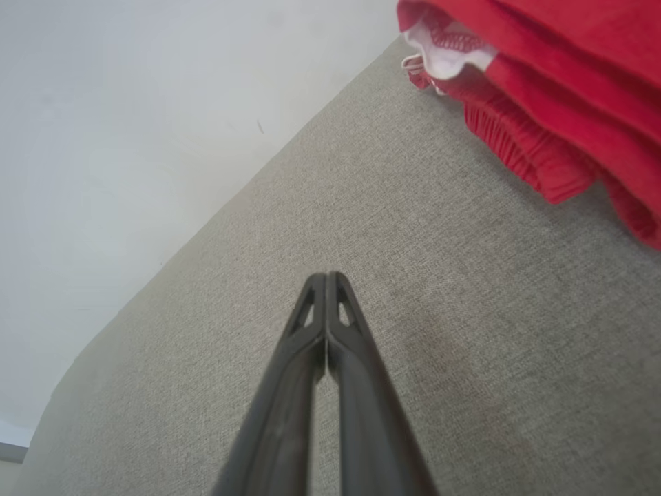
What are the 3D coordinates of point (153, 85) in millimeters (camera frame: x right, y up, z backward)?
(-247, 228, -469)

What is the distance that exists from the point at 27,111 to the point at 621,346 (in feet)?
2.177

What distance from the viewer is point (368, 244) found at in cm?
18.4

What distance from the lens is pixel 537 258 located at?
0.124 meters

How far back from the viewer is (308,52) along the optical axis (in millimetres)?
475

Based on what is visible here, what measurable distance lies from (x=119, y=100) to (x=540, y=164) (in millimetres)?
552

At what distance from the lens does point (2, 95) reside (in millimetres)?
439

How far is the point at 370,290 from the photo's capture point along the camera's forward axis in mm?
168

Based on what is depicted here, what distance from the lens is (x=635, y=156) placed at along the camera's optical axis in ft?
0.254

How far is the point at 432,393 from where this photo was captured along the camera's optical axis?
127 mm

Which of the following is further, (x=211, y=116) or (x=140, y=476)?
(x=211, y=116)

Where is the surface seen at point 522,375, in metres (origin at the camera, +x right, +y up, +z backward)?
(0.064, -0.043, -0.111)

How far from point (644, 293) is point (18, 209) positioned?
0.759 meters

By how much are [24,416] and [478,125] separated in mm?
1256

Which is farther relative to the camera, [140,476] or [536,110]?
[140,476]

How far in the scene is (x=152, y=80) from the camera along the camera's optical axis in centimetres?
46.6

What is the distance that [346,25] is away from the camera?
0.460m

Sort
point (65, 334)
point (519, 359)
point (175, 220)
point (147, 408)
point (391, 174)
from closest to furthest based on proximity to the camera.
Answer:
point (519, 359) < point (391, 174) < point (147, 408) < point (175, 220) < point (65, 334)

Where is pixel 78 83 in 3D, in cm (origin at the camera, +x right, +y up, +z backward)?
(-34.3, 22.4, -45.1)

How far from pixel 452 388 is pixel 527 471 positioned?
1.30 inches

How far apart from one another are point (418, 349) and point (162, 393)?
0.208 metres

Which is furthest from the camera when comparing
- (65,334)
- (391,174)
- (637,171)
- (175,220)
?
(65,334)
